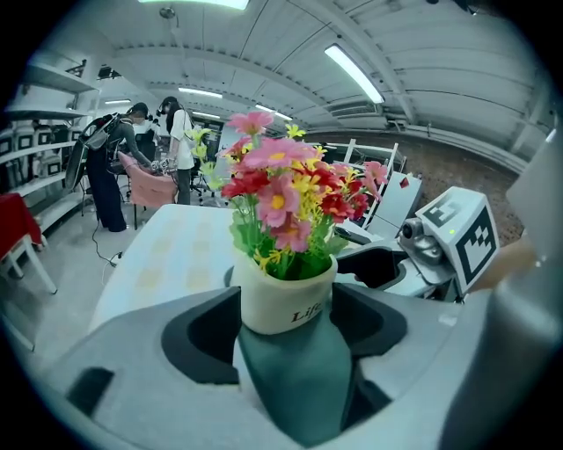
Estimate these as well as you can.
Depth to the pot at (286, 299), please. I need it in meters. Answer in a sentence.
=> Along the camera's viewing axis, the pot at (286, 299) is 0.10 m out.
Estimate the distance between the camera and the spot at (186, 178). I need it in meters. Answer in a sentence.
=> The camera sees the spot at (186, 178) at a depth of 1.27 m.
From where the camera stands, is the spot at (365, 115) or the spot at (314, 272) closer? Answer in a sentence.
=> Of the spot at (365, 115) and the spot at (314, 272), the shallower in depth is the spot at (314, 272).
